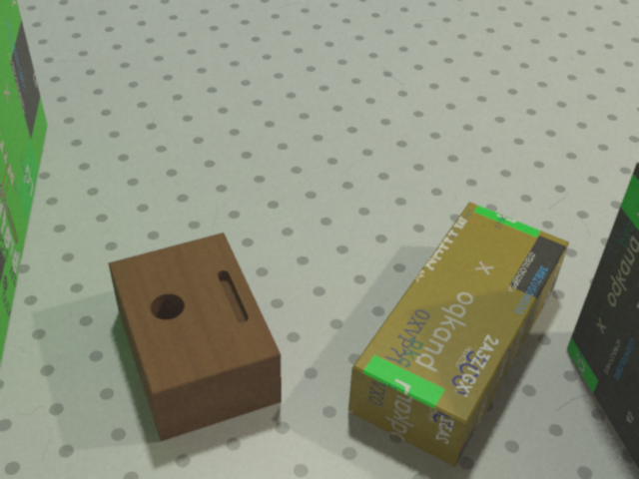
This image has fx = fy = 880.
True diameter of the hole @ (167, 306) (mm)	13 mm
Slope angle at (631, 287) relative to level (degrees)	90 deg
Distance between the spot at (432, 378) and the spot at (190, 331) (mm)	90 mm
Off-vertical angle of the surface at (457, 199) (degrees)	90 deg
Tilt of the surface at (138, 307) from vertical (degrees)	90 deg
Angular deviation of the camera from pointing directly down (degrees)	44 deg
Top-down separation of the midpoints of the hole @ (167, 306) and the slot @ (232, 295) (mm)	25 mm
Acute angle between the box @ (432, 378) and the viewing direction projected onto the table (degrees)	29 deg
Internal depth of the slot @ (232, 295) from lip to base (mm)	5 mm
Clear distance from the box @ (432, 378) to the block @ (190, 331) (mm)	26 mm
